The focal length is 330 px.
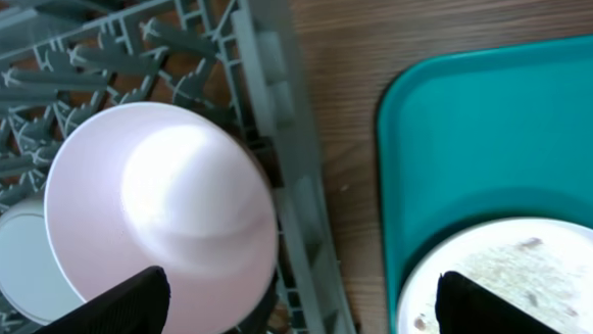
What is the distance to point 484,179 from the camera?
0.25 metres

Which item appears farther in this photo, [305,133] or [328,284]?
[305,133]

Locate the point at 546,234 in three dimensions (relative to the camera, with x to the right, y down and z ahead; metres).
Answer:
(0.189, 0.051, 0.244)

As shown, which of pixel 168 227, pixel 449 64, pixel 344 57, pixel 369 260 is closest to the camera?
pixel 168 227

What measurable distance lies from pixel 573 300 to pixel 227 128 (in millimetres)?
304

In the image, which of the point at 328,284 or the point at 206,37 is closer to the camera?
the point at 328,284

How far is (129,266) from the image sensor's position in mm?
207

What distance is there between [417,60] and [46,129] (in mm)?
338

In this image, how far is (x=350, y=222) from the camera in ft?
0.92

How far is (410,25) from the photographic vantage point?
24.4 cm

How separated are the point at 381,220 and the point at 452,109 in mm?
103

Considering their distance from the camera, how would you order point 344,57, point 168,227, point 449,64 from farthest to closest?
point 344,57 → point 449,64 → point 168,227

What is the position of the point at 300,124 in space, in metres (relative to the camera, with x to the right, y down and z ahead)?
(0.003, -0.032, 0.252)

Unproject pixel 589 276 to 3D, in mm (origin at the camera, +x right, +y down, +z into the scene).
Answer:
(222, 83, 243)

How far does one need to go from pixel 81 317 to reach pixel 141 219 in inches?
6.31

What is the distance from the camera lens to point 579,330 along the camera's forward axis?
0.828 ft

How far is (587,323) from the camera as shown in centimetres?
25.0

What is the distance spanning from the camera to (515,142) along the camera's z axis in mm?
243

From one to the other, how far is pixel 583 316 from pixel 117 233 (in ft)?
1.13

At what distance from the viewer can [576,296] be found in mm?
248

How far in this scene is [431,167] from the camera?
258mm

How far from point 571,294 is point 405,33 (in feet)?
0.78

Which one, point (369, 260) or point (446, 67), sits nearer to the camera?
point (446, 67)
